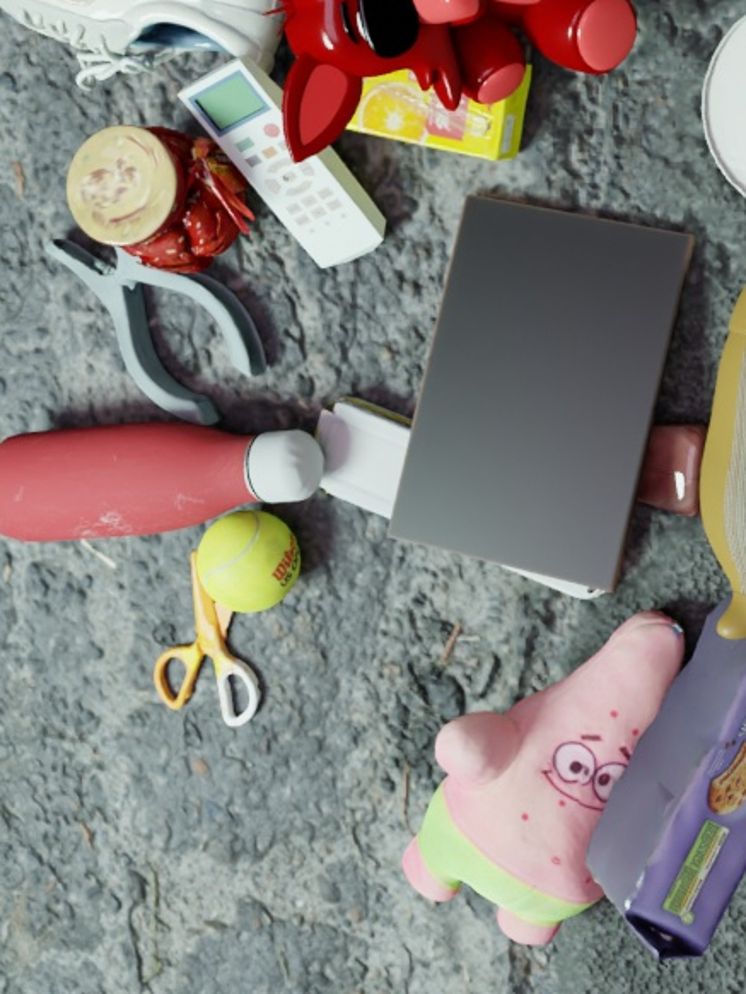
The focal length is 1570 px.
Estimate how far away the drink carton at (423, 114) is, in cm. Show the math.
Opposite edges: (348, 123), (524, 120)
Actual span across the view ≈ 10.3 cm
Span in the image = √((524 - 348)² + (123 - 120)²) = 176 px
Distance from the camera = focal length × actual span / span in the image = 1570 × 10.3 / 176 = 91.9 cm
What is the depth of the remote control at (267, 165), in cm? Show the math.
Opposite edges: (213, 70), (365, 255)
Actual span across the view ≈ 14.2 cm
Span in the image = √((365 - 213)² + (255 - 70)²) = 239 px
Distance from the camera = focal length × actual span / span in the image = 1570 × 14.2 / 239 = 93.3 cm
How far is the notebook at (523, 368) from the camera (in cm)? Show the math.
Opposite edges: (586, 215), (501, 567)
Actual span across the view ≈ 21.1 cm
Span in the image = √((586 - 501)² + (567 - 215)²) = 362 px
Distance from the camera = focal length × actual span / span in the image = 1570 × 21.1 / 362 = 91.5 cm
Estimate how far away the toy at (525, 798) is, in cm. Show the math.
Opposite edges: (644, 611), (531, 946)
Actual span across the view ≈ 21.4 cm
Span in the image = √((644 - 531)² + (946 - 611)²) = 354 px
Distance from the camera = focal length × actual span / span in the image = 1570 × 21.4 / 354 = 94.9 cm
